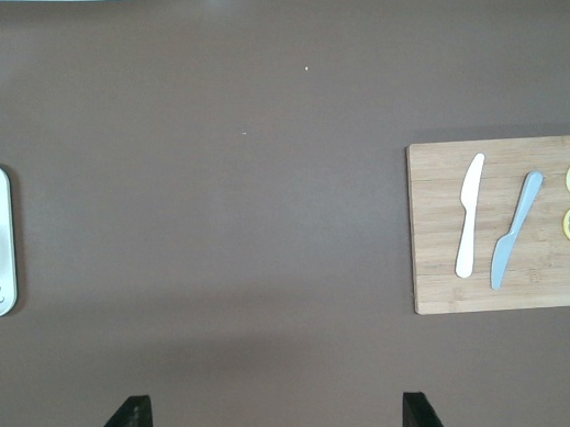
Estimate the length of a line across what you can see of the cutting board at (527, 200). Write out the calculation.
Actual span ≈ 23.4 cm
Endpoints: (524, 139), (533, 306)
Span in the image = √((533 - 524)² + (306 - 139)²) = 167 px
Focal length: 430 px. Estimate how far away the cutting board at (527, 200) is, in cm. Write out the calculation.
Depth = focal length × actual span / span in the image = 430 × 23.4 / 167 = 60.3 cm
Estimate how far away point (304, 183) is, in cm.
59.8
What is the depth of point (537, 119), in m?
0.596
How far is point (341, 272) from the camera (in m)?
0.600
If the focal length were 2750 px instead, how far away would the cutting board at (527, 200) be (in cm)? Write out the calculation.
Depth = focal length × actual span / span in the image = 2750 × 23.4 / 167 = 385.3 cm
